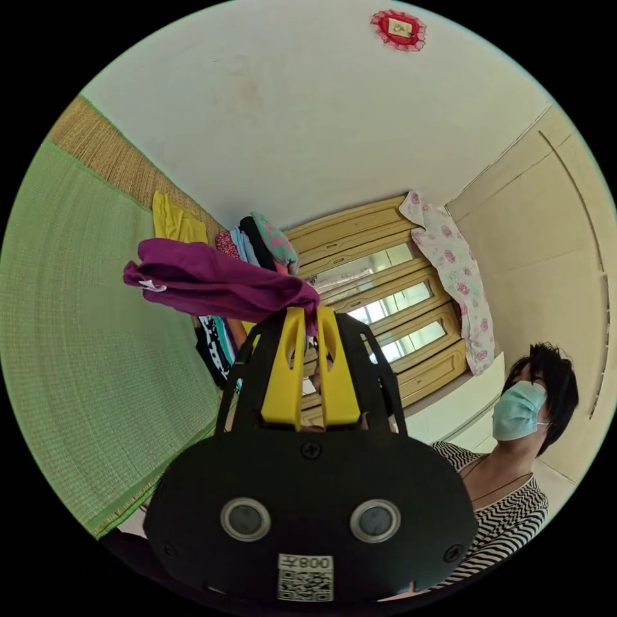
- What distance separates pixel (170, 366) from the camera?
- Approximately 0.399 m.
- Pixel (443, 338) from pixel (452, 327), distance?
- Approximately 0.163 m.
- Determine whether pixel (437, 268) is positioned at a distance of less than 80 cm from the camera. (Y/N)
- N.
